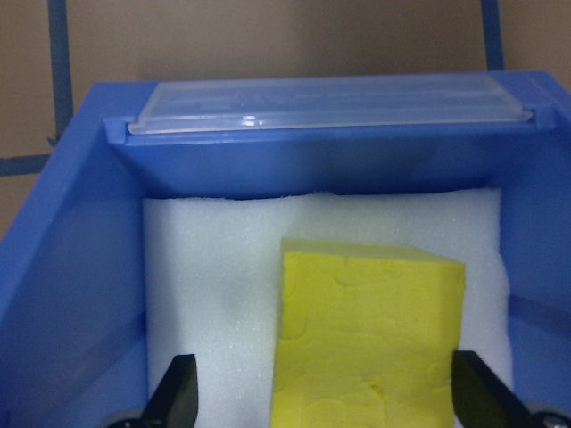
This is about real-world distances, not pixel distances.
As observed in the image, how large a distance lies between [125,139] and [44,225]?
0.047 m

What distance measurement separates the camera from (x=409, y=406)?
14.2cm

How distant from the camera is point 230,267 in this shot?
0.195 meters

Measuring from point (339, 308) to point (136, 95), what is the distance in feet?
0.391

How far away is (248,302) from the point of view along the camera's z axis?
0.637 feet

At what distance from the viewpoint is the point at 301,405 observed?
14.2 cm

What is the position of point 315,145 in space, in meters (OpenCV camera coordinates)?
(0.010, -0.027, 0.164)

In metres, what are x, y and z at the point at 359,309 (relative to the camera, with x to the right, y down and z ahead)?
(0.024, 0.033, 0.144)

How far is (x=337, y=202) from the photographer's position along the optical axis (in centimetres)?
19.6

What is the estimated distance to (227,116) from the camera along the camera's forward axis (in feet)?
0.527

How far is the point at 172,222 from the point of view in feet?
0.640

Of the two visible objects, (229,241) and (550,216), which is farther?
(229,241)

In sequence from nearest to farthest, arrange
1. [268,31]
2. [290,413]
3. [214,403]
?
[290,413] → [214,403] → [268,31]

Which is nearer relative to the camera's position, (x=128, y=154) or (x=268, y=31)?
(x=128, y=154)

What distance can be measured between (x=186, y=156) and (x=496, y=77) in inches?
5.36

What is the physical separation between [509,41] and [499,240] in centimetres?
11.6

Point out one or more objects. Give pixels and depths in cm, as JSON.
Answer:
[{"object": "yellow block", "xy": [369, 339], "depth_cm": 14.3}]

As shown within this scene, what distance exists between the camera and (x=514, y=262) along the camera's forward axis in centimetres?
18.9
